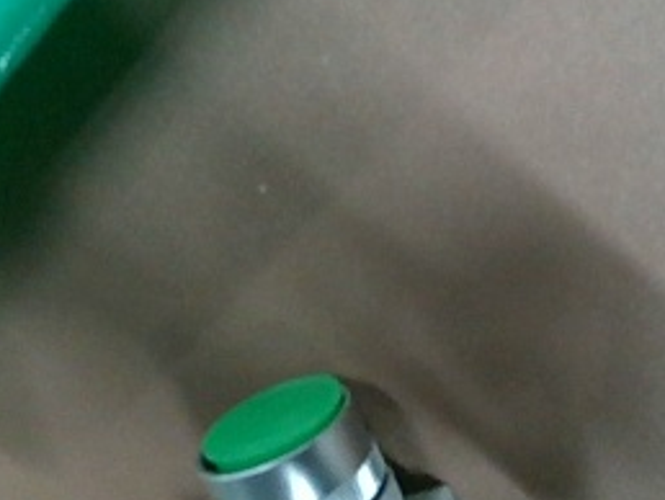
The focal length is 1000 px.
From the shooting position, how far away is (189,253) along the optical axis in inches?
6.58

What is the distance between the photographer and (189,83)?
157 mm

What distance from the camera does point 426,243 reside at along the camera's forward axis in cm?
15.9

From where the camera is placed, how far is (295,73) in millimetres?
154

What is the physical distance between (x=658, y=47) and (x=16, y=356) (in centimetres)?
11.9

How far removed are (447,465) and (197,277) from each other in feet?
0.17

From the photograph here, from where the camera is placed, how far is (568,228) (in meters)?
0.15

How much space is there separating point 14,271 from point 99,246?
0.65 inches

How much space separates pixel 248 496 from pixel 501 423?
0.04 m

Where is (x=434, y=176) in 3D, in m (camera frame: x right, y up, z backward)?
(0.016, 0.012, -0.155)

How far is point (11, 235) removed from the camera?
17.2cm

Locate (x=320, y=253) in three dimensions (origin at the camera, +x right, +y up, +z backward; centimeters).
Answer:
(-0.2, -0.1, -16.3)

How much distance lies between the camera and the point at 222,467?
0.15 meters

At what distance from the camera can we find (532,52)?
0.479 ft

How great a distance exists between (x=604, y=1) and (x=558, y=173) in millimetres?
27

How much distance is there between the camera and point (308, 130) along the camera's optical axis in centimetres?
15.6

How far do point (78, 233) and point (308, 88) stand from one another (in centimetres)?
4.7

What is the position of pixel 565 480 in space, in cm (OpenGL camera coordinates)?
(4.0, -3.9, -16.8)
